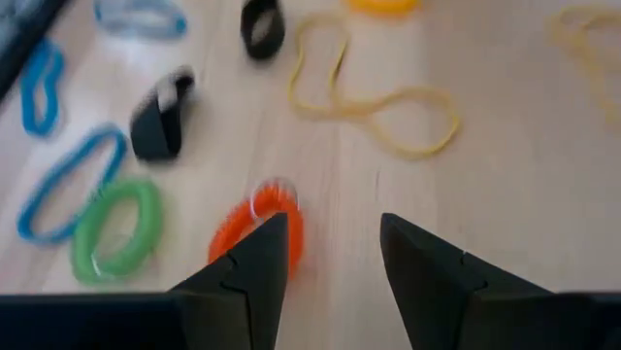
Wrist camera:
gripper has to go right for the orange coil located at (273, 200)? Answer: No.
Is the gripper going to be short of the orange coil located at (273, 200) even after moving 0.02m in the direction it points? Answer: Yes.
